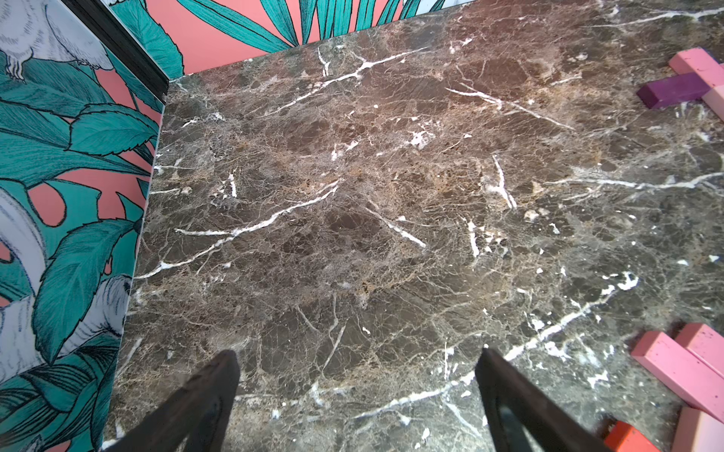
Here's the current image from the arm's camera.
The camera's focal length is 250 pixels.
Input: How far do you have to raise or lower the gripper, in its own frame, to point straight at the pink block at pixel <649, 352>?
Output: Down by 10.5 cm
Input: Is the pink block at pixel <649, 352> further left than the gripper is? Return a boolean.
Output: False
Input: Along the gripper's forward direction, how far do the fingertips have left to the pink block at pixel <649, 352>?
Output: 8.2 cm
